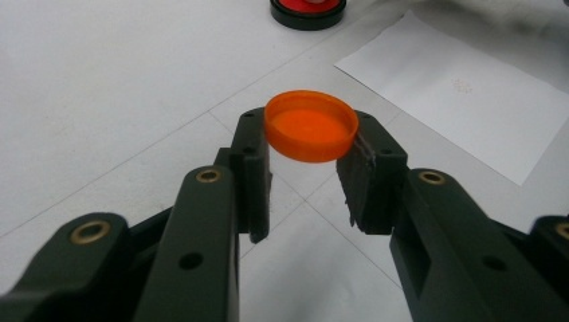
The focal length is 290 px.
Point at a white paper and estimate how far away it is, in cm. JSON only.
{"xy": [498, 112], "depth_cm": 20.5}
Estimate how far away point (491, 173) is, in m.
0.177
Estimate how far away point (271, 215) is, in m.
0.159
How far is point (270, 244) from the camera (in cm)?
15.0
